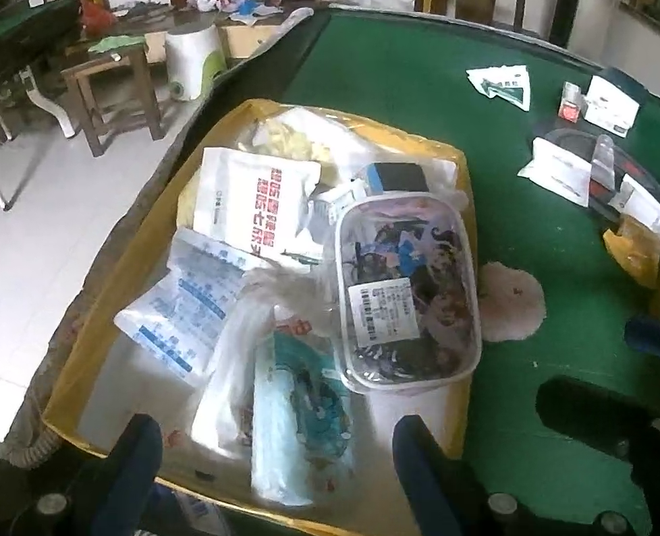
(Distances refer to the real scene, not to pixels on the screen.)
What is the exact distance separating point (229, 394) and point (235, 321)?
0.039m

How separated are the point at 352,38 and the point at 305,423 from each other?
613 millimetres

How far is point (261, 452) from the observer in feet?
0.490

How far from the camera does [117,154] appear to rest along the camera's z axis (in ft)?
5.567

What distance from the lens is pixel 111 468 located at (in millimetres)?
73

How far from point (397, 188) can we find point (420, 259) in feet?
0.240

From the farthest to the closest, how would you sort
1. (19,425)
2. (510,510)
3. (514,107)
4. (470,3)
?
1. (470,3)
2. (514,107)
3. (19,425)
4. (510,510)

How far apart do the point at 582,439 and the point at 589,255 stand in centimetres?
26.4

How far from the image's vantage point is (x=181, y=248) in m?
0.235

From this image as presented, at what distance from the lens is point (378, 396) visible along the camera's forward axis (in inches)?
8.52

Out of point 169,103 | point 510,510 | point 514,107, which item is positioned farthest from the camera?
point 169,103

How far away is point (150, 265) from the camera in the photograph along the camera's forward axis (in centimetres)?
23.3

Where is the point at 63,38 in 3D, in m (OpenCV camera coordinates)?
(-1.189, -1.132, 1.436)

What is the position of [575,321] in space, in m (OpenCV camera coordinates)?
(0.181, 0.033, 0.264)

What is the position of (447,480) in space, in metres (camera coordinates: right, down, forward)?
(0.027, 0.046, 0.080)

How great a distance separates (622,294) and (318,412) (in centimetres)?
27.7

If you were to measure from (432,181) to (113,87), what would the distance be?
7.452 feet

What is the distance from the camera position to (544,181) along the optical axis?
36.6cm

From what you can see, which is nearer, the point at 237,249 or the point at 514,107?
the point at 237,249

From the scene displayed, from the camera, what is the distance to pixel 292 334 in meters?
0.195

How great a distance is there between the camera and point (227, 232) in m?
0.247

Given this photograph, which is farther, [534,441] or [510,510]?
[534,441]

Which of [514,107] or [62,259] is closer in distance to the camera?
[514,107]
